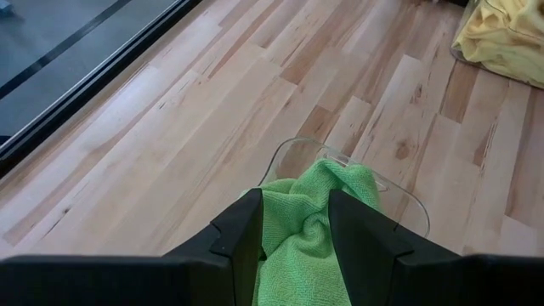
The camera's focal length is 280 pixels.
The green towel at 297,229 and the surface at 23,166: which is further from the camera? the surface at 23,166
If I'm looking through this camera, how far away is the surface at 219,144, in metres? 0.418m
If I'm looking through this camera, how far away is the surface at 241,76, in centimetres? 47.9cm
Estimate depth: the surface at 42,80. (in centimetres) 159.7cm
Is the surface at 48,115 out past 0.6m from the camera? no
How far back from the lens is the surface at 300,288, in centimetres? 23.0cm
